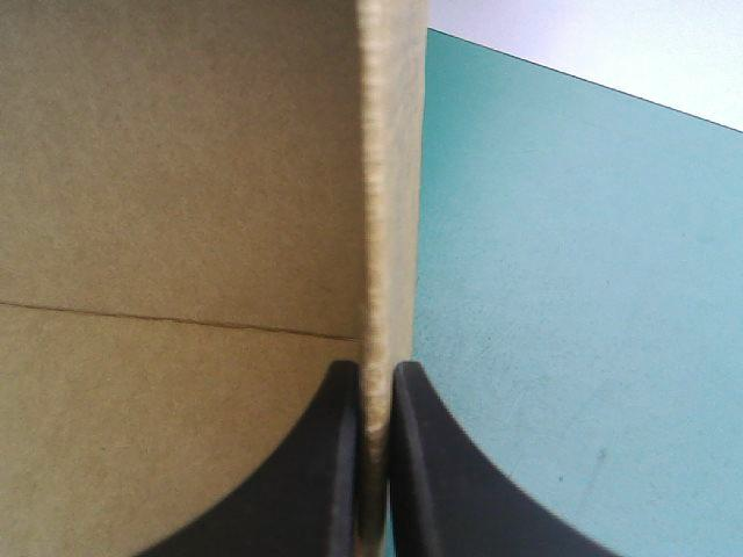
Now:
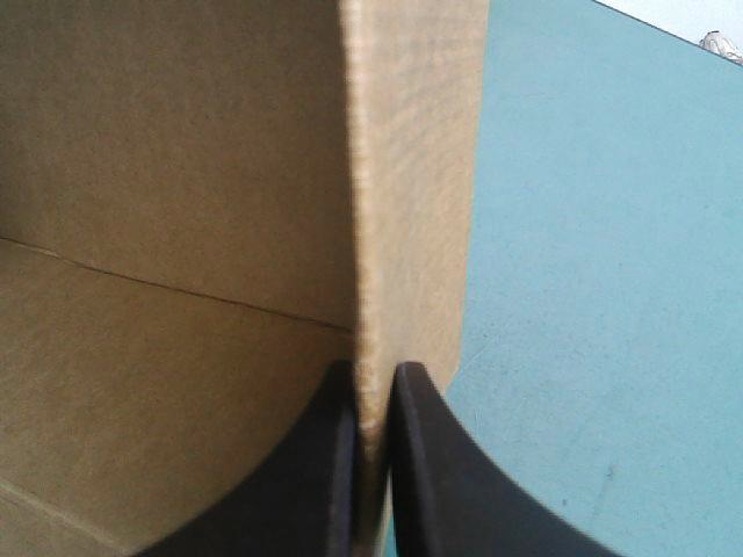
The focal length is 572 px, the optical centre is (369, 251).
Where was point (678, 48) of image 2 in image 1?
[659, 112]
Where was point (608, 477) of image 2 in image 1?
[600, 458]
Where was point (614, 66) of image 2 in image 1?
[598, 127]
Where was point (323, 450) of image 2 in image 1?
on the gripper
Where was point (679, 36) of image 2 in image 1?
[660, 103]
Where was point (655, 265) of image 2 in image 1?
[638, 282]
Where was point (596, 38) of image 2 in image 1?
[582, 107]
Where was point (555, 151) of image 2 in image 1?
[548, 193]
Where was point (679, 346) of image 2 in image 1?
[663, 349]
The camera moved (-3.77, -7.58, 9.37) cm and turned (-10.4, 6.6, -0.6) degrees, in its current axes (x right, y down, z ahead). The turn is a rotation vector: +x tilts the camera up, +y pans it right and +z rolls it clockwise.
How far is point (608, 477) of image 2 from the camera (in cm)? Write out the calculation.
Match in image 1: (600, 458)
Lens distortion: small
Corrected for the turn = (600, 458) rotated by (10.4, -6.6, 0.6) degrees = (516, 343)
Shift in y = 343 - 477 = -134 px
Pixels from centre = 343 - 251 = 92 px
Depth = (focal length · move down - pixels from centre · move ahead) / shift = (572 · (-7.58) - 92 · 9.37) / (-134) = (-4335.76 - 862.04) / (-134) = -5197.8 / (-134) = 38.8 cm
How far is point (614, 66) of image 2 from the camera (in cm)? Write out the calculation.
Match in image 1: (598, 127)
Lens distortion: small
Corrected for the turn = (598, 127) rotated by (10.4, -6.6, 0.6) degrees = (537, 22)
Shift in x = 537 - 614 = -77 px
Pixels from centre = 537 - 369 = 168 px
Depth = (focal length · move right - pixels from centre · move ahead) / shift = (572 · (-3.77) - 168 · 9.37) / (-77) = (-2156.44 - 1574.16) / (-77) = -3730.6 / (-77) = 48.4 cm
